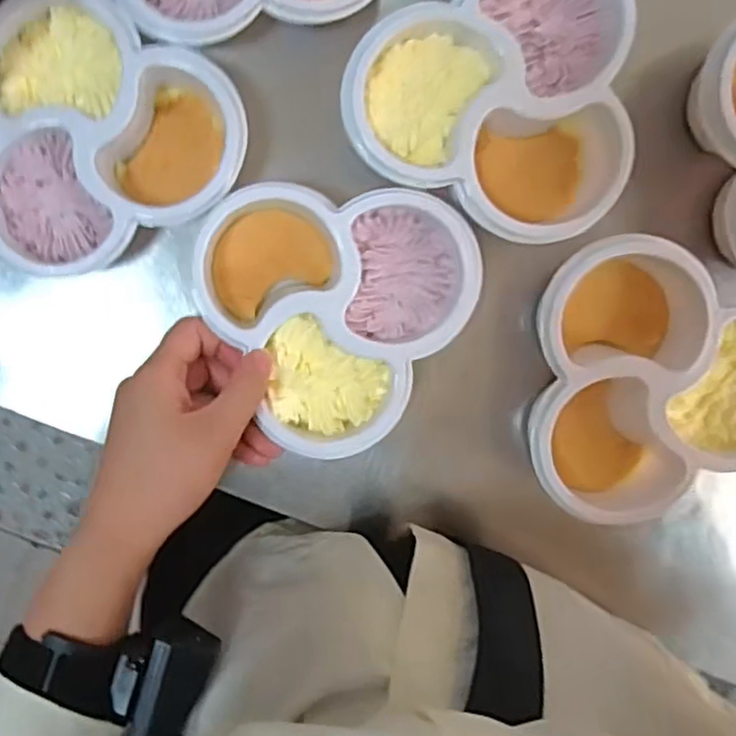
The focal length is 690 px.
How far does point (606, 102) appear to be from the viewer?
35.9cm

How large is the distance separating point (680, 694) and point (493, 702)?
12.3cm

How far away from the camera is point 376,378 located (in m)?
0.37

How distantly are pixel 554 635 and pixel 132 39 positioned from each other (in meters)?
0.35

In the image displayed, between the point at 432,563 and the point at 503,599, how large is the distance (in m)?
0.04

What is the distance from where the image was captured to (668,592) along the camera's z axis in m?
0.46

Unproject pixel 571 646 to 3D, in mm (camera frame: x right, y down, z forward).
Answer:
(87, 126, 345)

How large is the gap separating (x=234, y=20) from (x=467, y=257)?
0.17 m

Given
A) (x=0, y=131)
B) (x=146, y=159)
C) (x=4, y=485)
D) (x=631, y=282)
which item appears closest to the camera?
(x=0, y=131)

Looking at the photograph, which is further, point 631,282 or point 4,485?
point 4,485

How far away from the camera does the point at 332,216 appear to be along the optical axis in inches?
13.67

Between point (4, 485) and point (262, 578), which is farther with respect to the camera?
point (4, 485)

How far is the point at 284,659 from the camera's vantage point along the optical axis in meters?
0.33

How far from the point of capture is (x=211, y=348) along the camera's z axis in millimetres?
351

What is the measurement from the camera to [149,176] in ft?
1.17

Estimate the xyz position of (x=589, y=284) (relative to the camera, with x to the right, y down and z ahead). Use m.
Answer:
(0.112, -0.046, 0.399)

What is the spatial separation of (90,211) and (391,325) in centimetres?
17.2

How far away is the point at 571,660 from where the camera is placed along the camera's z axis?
337 millimetres

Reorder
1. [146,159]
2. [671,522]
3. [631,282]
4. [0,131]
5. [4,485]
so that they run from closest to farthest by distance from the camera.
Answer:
[0,131]
[146,159]
[631,282]
[671,522]
[4,485]

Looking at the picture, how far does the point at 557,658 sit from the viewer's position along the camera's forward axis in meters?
0.34

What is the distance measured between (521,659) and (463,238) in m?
0.20

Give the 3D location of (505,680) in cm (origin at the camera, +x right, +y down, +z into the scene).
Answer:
(5.3, 13.1, 31.2)

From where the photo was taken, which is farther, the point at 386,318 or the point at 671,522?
the point at 671,522
